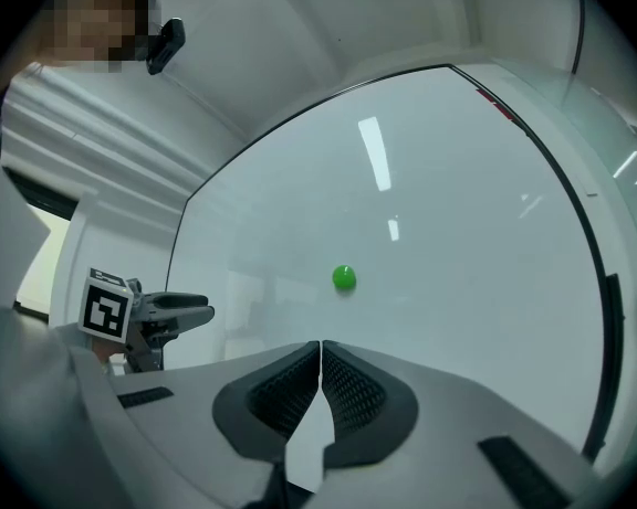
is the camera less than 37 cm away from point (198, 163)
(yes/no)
no
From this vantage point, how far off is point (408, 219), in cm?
19.4 cm
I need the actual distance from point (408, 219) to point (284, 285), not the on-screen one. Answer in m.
0.203 m
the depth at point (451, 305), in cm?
14.5 cm
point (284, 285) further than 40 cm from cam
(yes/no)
no
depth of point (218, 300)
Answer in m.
0.344 m
